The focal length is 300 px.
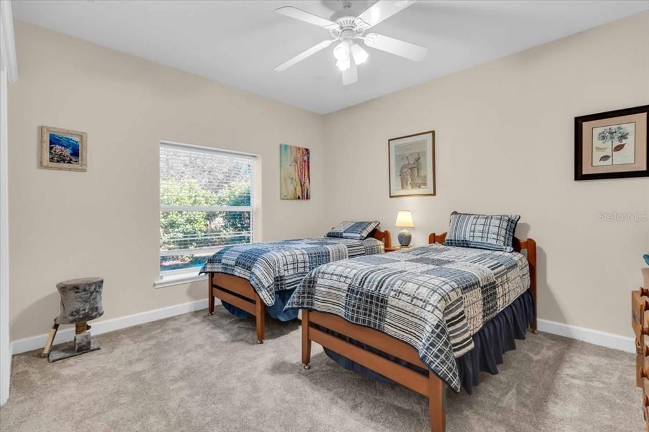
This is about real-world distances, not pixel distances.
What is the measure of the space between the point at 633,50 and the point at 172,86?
4.11 metres

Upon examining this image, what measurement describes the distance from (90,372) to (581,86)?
4.38 metres

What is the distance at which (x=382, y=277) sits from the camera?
68.4 inches

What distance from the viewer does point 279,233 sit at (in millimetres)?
4254

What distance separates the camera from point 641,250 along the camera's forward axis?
235 cm

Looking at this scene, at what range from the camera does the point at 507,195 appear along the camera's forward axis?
301cm

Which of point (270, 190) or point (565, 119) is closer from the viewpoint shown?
point (565, 119)

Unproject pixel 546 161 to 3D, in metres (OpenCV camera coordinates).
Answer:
(2.02, -0.50, 2.78)

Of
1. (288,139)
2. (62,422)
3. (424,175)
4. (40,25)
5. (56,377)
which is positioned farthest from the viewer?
(288,139)

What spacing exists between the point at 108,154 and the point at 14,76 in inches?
31.2

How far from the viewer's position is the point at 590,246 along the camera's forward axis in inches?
101

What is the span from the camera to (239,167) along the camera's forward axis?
397cm

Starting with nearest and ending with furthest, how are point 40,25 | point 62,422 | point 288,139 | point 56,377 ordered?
point 62,422
point 56,377
point 40,25
point 288,139

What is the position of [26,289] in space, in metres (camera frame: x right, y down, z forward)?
(-2.36, 0.58, 2.41)

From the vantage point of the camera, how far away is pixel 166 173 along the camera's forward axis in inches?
131

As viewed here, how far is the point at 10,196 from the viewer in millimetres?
2342

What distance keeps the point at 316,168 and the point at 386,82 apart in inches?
66.2

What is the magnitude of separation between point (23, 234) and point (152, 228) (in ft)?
3.08

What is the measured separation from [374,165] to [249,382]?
3.08 metres

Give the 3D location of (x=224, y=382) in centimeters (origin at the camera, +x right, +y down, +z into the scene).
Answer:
(-64, 106, 194)

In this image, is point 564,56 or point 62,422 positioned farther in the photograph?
point 564,56

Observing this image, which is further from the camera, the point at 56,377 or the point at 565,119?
the point at 565,119

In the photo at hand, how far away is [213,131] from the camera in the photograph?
3561mm
